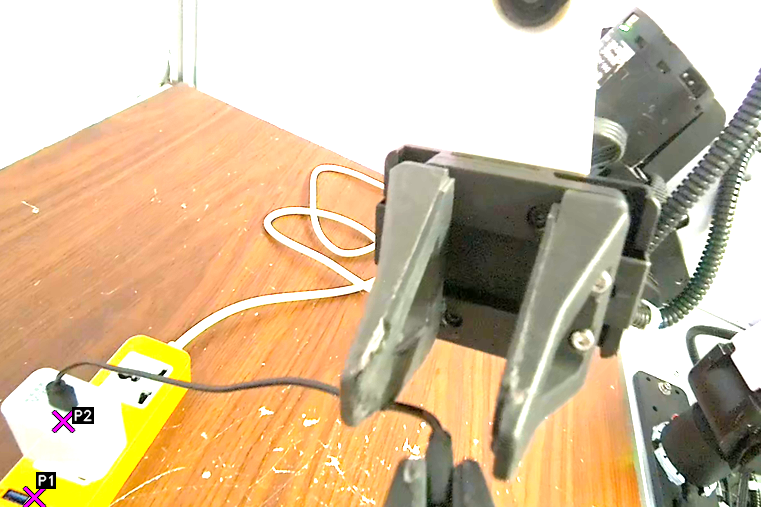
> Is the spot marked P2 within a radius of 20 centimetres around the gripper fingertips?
no
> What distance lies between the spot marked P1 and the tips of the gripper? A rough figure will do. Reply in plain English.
Estimated at 29 centimetres.
